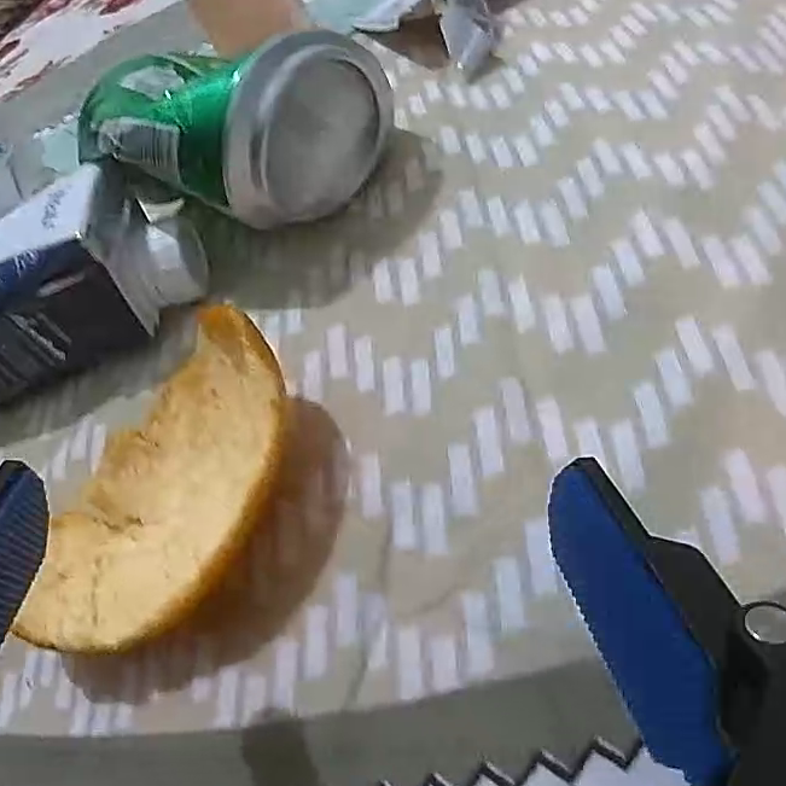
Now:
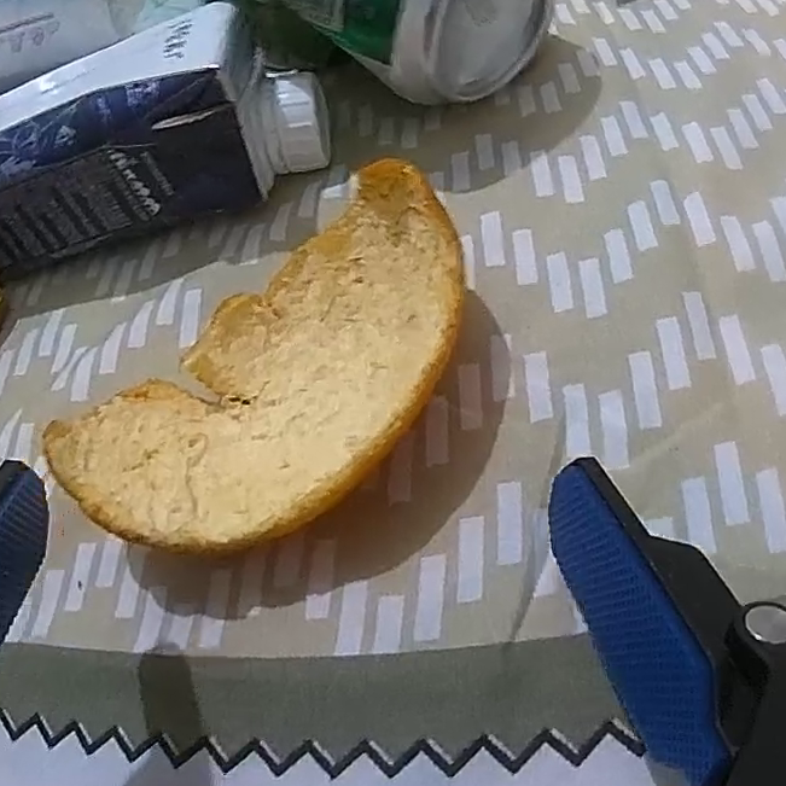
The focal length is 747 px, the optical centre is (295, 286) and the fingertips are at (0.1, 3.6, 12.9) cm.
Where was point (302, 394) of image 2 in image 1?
[180, 511]
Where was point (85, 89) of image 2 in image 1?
out of view
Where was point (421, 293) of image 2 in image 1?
[261, 417]
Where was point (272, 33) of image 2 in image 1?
[143, 180]
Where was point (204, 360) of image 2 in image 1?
[99, 490]
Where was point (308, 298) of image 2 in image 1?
[178, 428]
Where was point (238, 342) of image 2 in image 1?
[126, 472]
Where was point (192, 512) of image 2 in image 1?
[93, 621]
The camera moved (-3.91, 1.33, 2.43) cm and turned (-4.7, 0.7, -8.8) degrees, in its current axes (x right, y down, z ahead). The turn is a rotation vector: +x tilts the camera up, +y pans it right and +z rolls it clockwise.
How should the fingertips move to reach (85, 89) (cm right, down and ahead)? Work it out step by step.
Match in image 1: out of view, so can't triangulate
Depth ≈ 19.1 cm
Right of the camera ≈ -5.7 cm
Down from the camera ≈ -5.3 cm
Offset = (right, down, depth) − fingertips = (-5.7, -5.3, 19.1) − (0.1, 3.6, 12.9) = (-5.8, -8.9, 6.2) cm
Between the fingers? no
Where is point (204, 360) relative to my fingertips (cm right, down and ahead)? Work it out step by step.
Match in image 1: (99, 490)
Lens distortion: too large to triangulate
Depth ≈ 15.9 cm
Right of the camera = (x − centre x) × depth ÷ focal length = (204 − 295) × 15.9 ÷ 747 = -1.9 cm
Down from the camera = (y − centre y) × depth ÷ focal length = (360 − 286) × 15.9 ÷ 747 = 1.6 cm
Offset = (right, down, depth) − fingertips = (-1.9, 1.6, 15.9) − (0.1, 3.6, 12.9) = (-2.0, -2.0, 3.0) cm
Between the fingers? no
